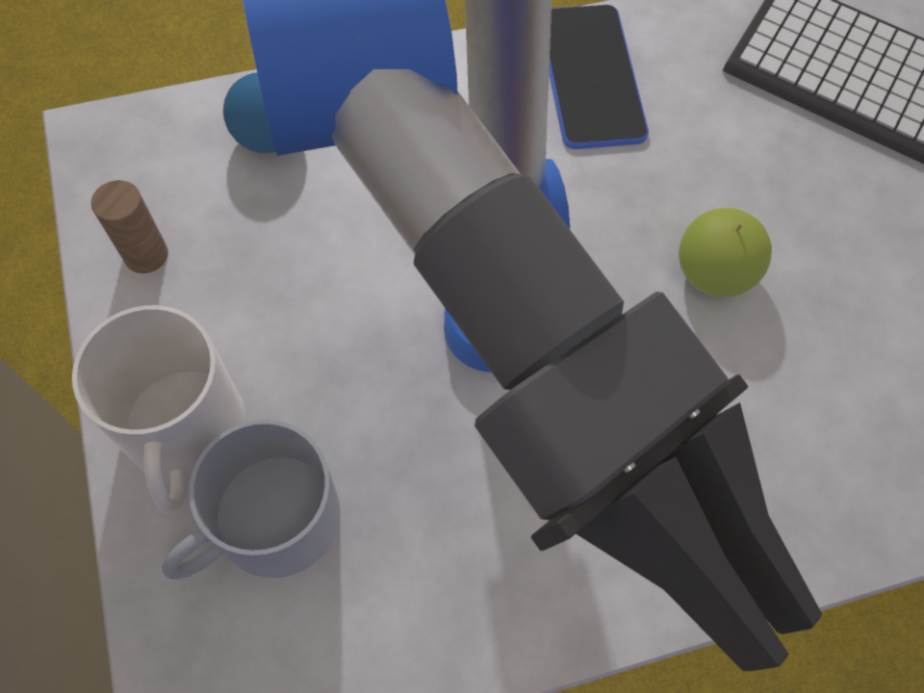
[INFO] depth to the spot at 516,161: 21 in
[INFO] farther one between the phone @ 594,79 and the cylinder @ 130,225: the phone
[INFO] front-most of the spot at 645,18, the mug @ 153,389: the mug @ 153,389
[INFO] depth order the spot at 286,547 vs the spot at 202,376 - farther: the spot at 202,376
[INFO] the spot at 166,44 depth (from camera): 79 in
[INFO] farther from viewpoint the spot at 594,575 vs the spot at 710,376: the spot at 594,575
